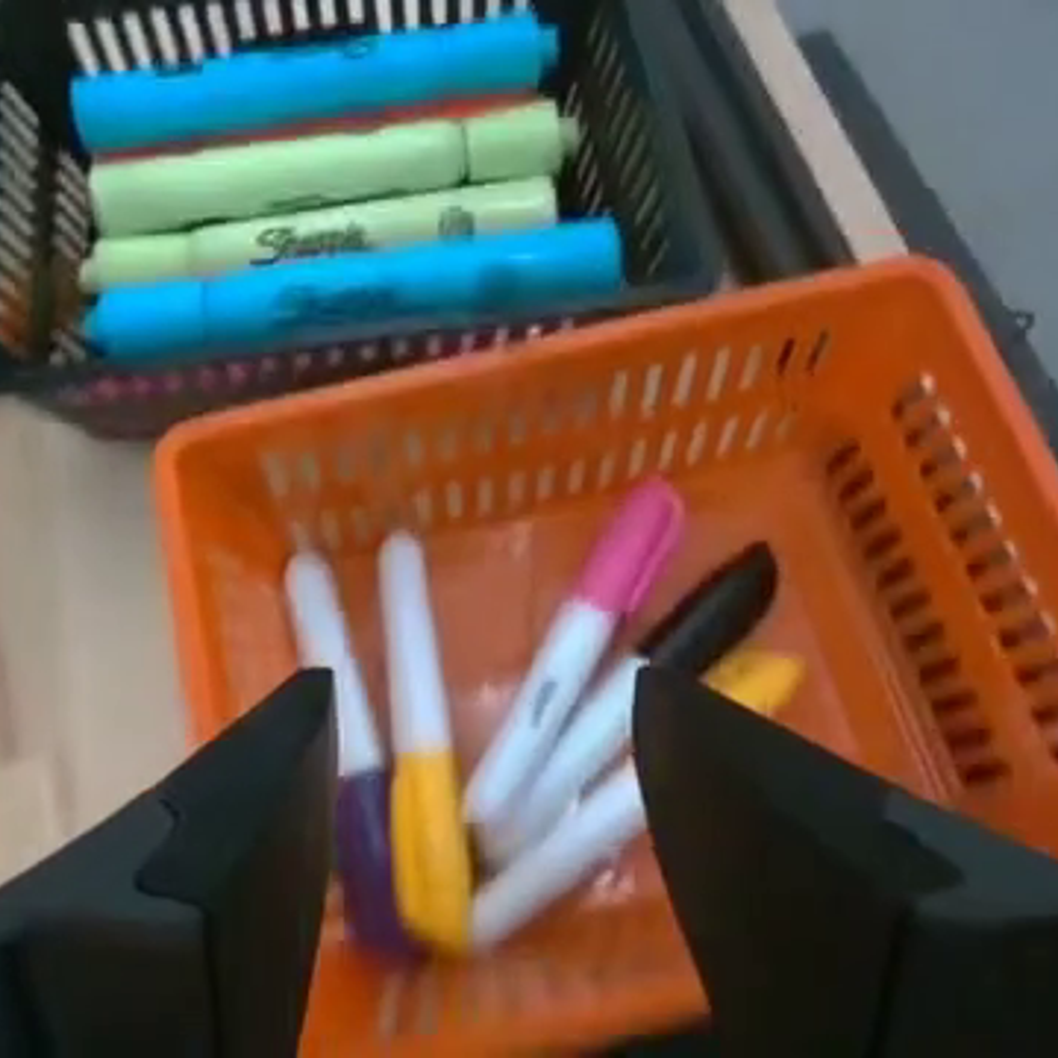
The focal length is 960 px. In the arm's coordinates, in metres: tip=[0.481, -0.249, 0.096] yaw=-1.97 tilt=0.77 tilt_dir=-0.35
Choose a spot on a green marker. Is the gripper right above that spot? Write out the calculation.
Green marker: pixel (336, 230)
Spot straight below the gripper: (465, 802)
Gap right in the image ≈ -0.029 m
Gap up in the image ≈ 0.134 m
Image right, in the arm's axes = (cos(yaw), sin(yaw)) = (cos(-1.97), sin(-1.97)) = (-0.389, -0.921)
Image up, in the arm's axes = (-sin(yaw), cos(yaw)) = (0.921, -0.389)
Move = gap right × image right + gap up × image up = -0.029 × (-0.389, -0.921) + 0.134 × (0.921, -0.389) = (0.135, -0.025) m
New position = tip + move = (0.481, -0.249) + (0.135, -0.025) = (0.616, -0.274) m
Length of the move = √(0.135² + (-0.025)²) = 0.137 m
Lined up (within 0.02 m)? 0.137 ≥ 0.02, so no
